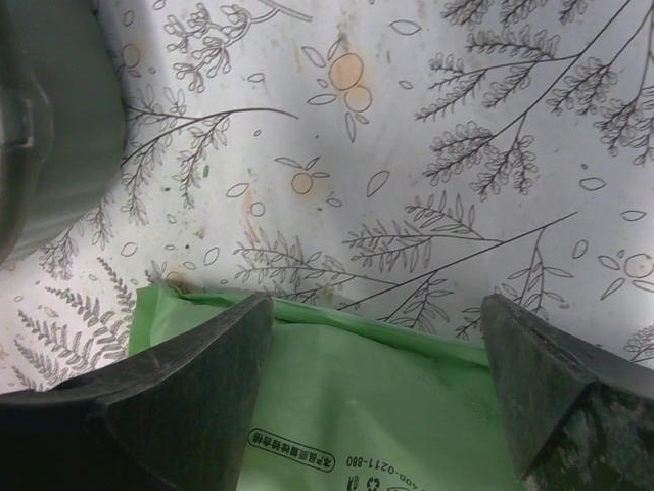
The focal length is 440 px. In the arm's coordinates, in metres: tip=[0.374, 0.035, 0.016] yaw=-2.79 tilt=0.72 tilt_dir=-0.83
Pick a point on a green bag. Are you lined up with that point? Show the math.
Green bag: pixel (378, 414)
Where the gripper would land, going straight down: (388, 292)
Gap right in the image ≈ 0.006 m (as if seen from straight overhead; perspective puts the point's pixel left of the landing spot)
Gap up in the image ≈ -0.030 m
Image right, in the arm's axes = (cos(yaw), sin(yaw)) = (cos(-2.79), sin(-2.79)) = (-0.939, -0.344)
Image up, in the arm's axes = (-sin(yaw), cos(yaw)) = (0.344, -0.939)
Move = gap right × image right + gap up × image up = 0.006 × (-0.939, -0.344) + (-0.030) × (0.344, -0.939) = (-0.016, 0.026) m
Target = tip + move = (0.374, 0.035) + (-0.016, 0.026) = (0.358, 0.061) m
Distance to move = √((-0.016)² + 0.026²) = 0.031 m
Lined up (within 0.02 m)? 0.031 ≥ 0.02, so no
